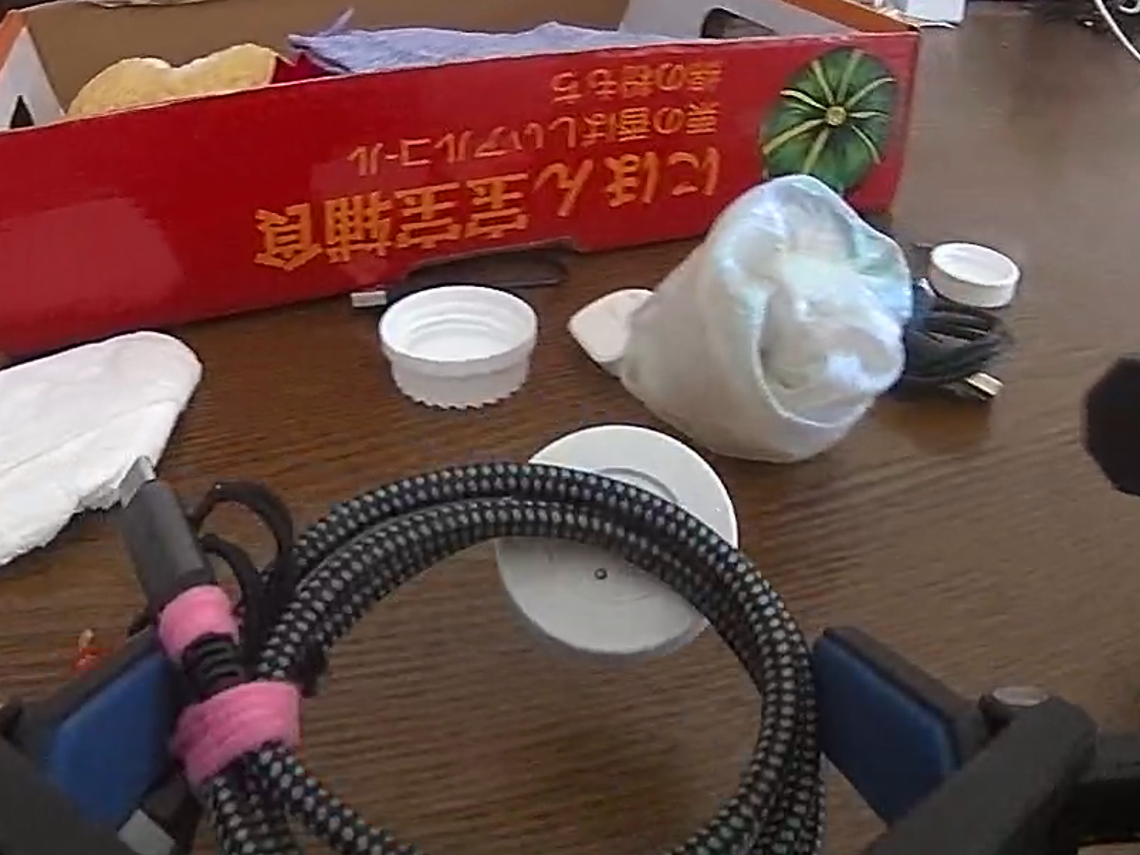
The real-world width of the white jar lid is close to 4.0cm.
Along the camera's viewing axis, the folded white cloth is 24.0cm out.
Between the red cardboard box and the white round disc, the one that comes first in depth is the white round disc.
